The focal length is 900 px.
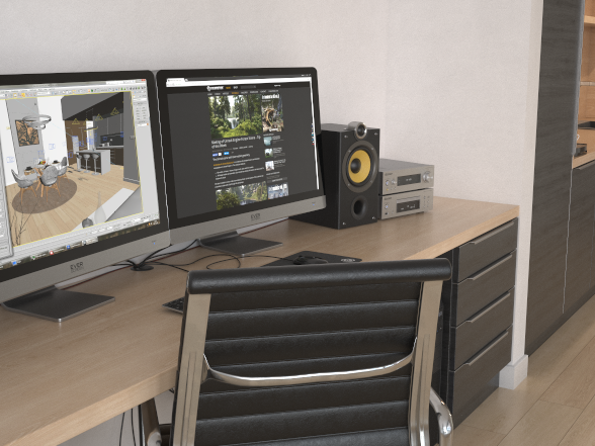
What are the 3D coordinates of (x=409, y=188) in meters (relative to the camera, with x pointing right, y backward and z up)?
(0.40, -3.20, 0.12)

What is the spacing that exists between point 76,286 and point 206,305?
86cm

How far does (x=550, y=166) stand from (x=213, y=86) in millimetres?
1835

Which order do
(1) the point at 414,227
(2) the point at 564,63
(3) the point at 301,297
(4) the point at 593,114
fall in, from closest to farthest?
(3) the point at 301,297
(1) the point at 414,227
(2) the point at 564,63
(4) the point at 593,114

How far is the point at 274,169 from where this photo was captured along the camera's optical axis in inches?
108

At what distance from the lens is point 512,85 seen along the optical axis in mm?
3400

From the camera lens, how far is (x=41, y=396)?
62.6 inches

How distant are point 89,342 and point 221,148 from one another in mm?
838

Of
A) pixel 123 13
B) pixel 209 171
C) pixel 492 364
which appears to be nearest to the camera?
pixel 123 13

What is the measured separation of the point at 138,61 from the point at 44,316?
761mm

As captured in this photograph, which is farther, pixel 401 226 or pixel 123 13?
pixel 401 226

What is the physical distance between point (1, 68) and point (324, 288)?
0.97 m

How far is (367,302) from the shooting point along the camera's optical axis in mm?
1611

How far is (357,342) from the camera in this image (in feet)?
5.40

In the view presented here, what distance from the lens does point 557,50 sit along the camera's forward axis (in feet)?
12.0

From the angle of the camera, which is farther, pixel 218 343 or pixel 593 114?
pixel 593 114

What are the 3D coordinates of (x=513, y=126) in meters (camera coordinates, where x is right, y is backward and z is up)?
(0.84, -3.42, 0.37)

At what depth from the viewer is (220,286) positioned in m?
1.47

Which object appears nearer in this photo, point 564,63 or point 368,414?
point 368,414

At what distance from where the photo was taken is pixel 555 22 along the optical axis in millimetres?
3605

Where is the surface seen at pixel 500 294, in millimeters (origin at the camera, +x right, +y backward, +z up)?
(768, -3378, -272)

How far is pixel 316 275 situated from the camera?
150 centimetres

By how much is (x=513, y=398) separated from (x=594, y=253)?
1448 mm
